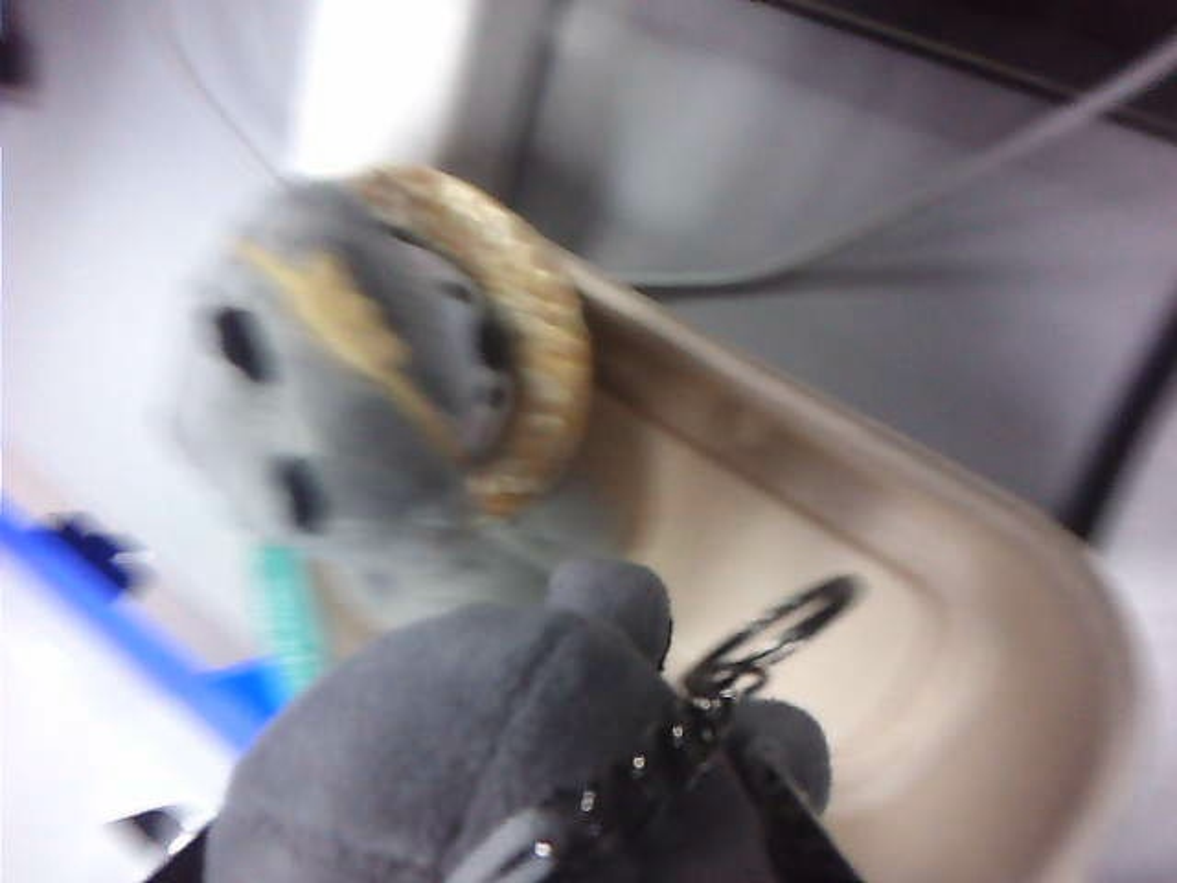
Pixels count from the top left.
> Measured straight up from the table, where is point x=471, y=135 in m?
roughly 0.027m
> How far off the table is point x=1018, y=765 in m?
roughly 0.030m
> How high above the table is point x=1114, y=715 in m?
roughly 0.050m
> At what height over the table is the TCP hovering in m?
roughly 0.118m
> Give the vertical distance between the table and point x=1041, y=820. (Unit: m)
roughly 0.042m
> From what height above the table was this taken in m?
roughly 0.196m
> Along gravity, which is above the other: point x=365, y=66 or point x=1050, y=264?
point x=365, y=66
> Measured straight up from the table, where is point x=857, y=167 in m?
roughly 0.000m
